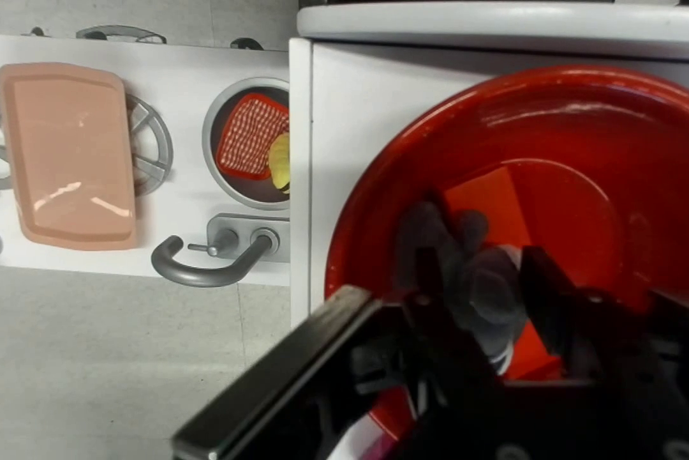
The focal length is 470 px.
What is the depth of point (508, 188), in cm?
19.1
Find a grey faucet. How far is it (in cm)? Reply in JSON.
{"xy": [205, 271], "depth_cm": 47.0}
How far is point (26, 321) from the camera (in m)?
1.188
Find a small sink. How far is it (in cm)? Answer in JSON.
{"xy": [214, 149], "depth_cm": 58.1}
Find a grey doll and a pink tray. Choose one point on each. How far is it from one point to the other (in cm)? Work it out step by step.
Grey doll: at (496, 291), depth ≈ 16.1 cm
Pink tray: at (70, 159), depth ≈ 57.6 cm
Difference in the image plane ≈ 45.2 cm
Depth difference = 57.6 - 16.1 = 41.5 cm
Straight-line distance = √(difference in the image plane² + depth difference²) = √(45.2² + 41.5²) = 61.4 cm
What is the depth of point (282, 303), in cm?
113.2
